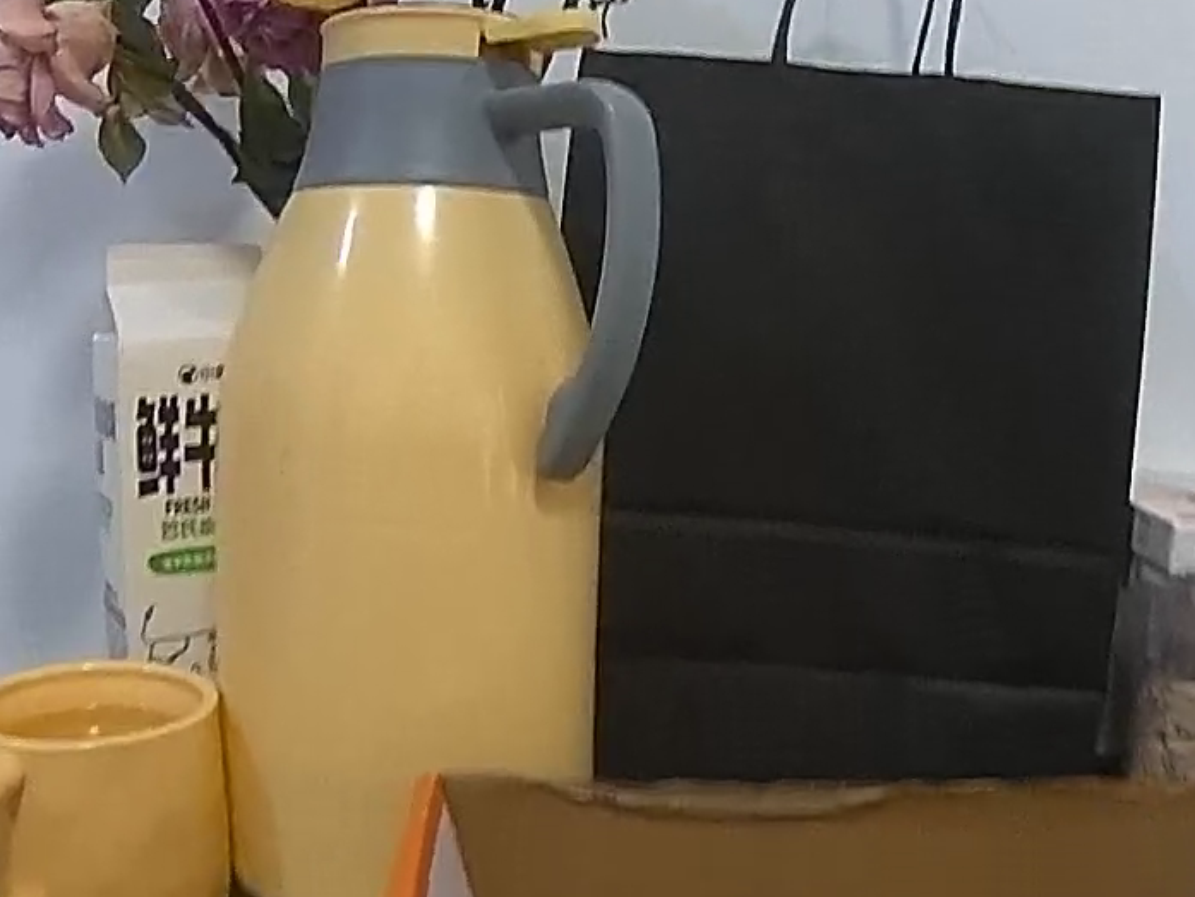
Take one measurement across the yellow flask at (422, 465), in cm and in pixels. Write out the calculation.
True span ≈ 12.9 cm
Endpoints: (219, 440), (598, 488)
Span in the image = √((598 − 219)² + (488 − 440)²) = 382 px
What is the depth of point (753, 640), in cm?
55.2
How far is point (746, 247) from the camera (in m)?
0.523
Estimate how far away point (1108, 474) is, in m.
0.529
